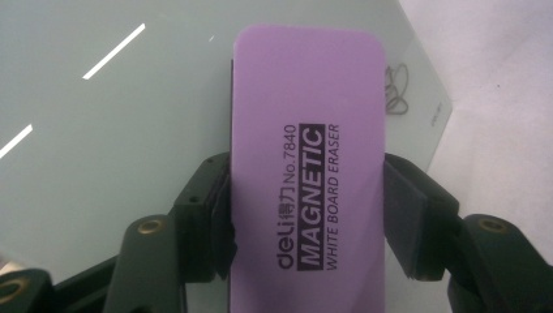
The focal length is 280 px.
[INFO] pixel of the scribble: column 397, row 89
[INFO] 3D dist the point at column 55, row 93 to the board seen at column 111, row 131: 2 centimetres
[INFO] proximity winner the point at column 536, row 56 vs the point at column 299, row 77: the point at column 299, row 77
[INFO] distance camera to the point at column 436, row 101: 20 centimetres
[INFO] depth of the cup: cup not visible
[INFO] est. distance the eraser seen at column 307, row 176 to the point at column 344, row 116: 2 centimetres
